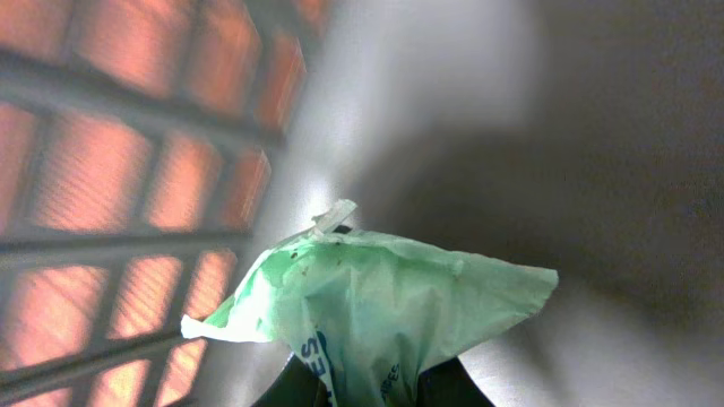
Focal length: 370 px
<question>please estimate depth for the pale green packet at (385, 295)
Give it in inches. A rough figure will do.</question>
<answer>Depth: 3 inches.</answer>
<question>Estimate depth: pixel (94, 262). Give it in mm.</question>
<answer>The depth is 95 millimetres.</answer>
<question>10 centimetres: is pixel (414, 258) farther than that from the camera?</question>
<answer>No</answer>
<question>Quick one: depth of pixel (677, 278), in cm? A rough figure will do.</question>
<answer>It's roughly 11 centimetres from the lens.</answer>
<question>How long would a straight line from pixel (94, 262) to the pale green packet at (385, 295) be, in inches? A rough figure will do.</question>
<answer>Looks like 3 inches.</answer>
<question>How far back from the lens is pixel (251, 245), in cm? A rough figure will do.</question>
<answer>The depth is 15 centimetres.</answer>
